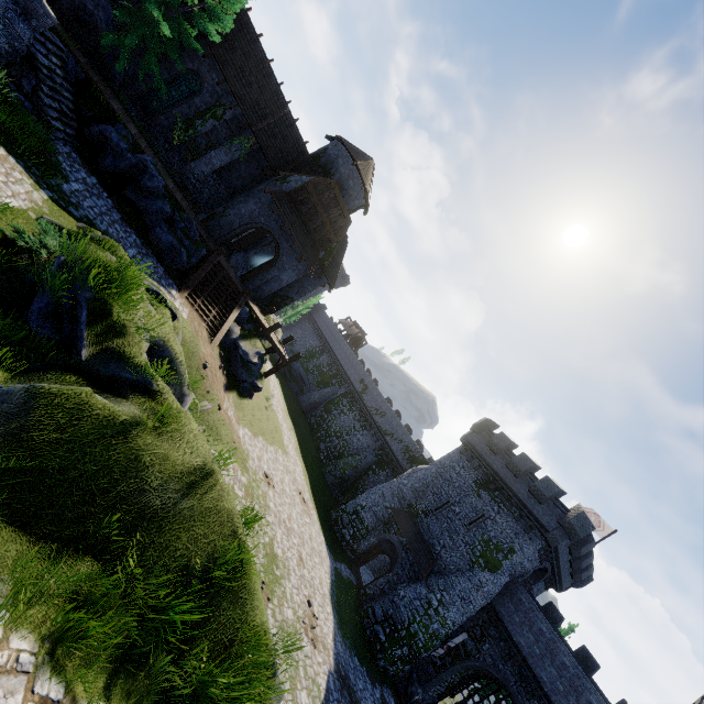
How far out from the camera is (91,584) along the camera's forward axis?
454 centimetres

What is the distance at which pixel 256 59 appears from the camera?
22438 mm

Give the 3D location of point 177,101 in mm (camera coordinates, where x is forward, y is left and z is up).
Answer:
(21625, 10711, 15374)

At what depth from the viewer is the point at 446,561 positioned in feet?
85.8

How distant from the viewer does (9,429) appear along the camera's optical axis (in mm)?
4406

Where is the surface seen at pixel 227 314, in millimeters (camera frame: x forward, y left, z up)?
(20906, 7415, 2254)

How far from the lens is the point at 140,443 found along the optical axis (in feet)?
18.4

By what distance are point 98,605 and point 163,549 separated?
112 cm

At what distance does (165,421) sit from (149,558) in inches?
82.1

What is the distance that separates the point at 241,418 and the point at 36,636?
19171mm

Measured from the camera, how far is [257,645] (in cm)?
599

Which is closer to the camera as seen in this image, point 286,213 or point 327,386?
point 286,213

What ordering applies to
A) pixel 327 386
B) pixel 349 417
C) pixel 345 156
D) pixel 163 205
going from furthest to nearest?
pixel 327 386
pixel 349 417
pixel 345 156
pixel 163 205

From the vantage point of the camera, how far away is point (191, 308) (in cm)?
1831

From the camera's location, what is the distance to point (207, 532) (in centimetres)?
621

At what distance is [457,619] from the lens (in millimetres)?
23688

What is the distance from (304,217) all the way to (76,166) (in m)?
12.7

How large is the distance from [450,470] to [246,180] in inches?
1118

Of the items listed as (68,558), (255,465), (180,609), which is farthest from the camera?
(255,465)

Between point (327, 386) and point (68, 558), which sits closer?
point (68, 558)

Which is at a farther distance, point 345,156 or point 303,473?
point 303,473

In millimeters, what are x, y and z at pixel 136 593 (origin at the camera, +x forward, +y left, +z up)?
(4684, 2861, -3213)

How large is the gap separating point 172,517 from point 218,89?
82.9 feet
